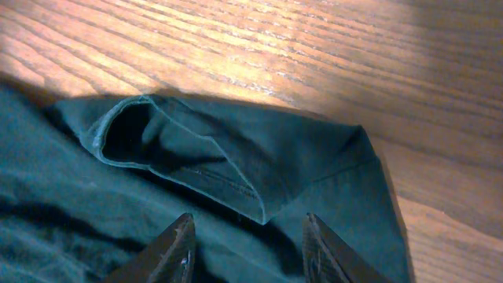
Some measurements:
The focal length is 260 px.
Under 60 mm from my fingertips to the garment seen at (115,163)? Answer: nope
